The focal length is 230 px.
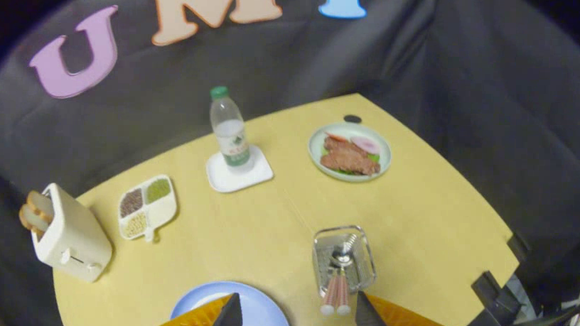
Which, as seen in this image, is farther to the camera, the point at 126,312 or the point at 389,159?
the point at 389,159

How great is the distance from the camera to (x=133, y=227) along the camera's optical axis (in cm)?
40.2

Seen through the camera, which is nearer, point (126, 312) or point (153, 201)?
point (126, 312)

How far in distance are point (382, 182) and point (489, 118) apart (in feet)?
1.69

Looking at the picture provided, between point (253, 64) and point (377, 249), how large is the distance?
0.62 metres

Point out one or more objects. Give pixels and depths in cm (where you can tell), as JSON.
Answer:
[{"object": "table", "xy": [414, 228], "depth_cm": 40.3}, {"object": "wire cutlery holder", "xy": [345, 259]}]

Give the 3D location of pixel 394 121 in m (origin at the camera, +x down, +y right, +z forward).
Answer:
(-0.169, 0.335, 0.703)

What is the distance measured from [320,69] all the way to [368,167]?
0.43 m

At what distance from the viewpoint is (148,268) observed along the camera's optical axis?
350 mm

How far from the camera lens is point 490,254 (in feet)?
1.04

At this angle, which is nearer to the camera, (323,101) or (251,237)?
(251,237)

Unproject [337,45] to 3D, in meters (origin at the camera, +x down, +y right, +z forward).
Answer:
(-0.440, 0.140, 0.648)

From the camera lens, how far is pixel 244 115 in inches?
28.71

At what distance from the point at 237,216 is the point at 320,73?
572 mm

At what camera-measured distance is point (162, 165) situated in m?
0.56

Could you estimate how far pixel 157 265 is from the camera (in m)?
0.35

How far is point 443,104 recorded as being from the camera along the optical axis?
2.350 feet

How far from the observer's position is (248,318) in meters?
0.28
